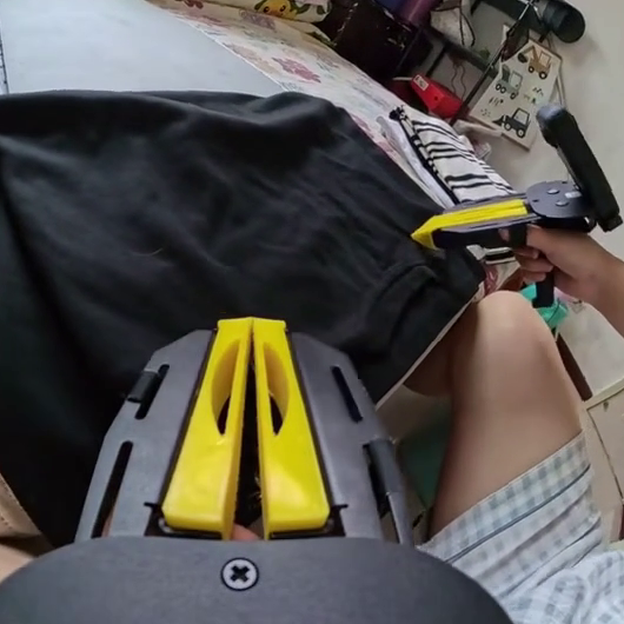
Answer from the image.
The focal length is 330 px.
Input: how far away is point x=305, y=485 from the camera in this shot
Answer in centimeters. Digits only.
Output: 6.7
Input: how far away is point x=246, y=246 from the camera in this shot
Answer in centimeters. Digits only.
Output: 25.2
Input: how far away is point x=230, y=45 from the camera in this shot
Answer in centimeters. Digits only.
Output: 64.3
